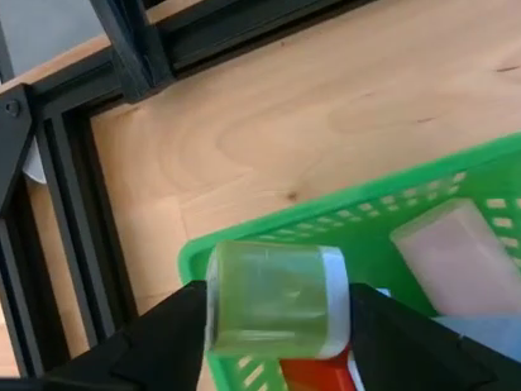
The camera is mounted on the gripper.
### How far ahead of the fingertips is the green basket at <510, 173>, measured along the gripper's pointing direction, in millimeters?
9 millimeters ahead.

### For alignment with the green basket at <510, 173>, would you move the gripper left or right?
right

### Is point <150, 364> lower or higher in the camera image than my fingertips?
Point <150, 364> is lower in the camera image.

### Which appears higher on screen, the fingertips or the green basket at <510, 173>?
In the camera image, the green basket at <510, 173> appears higher than the fingertips.

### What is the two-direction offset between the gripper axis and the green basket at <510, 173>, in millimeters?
You'd move 62 millimeters to the right and 32 millimeters up.

